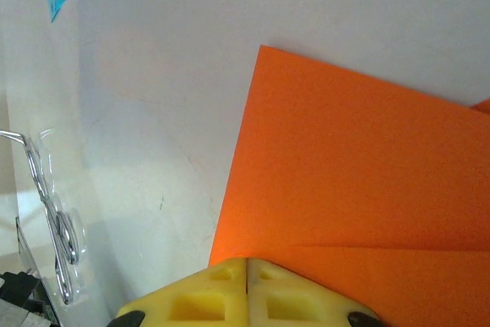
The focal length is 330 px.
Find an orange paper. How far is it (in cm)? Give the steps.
Pixel: (371, 185)
Edge pixels: (357, 299), (416, 92)
Apparent size = sqrt((416 - 357)**2 + (299 - 92)**2) = 215 px
Real size ~ 4.3 cm
Depth = focal length * real size / apparent size = 330 * 4.3 / 215 = 6.6 cm
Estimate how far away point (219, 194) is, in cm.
11.0
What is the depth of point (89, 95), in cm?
20.7
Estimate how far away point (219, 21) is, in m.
0.101
